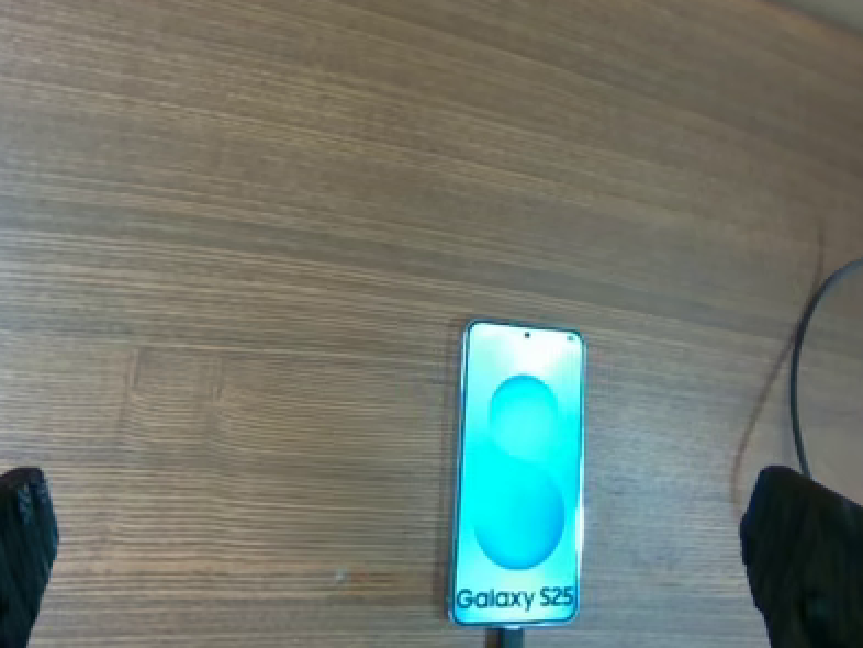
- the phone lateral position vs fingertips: 5.7 centimeters right
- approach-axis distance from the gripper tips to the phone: 19.1 centimeters
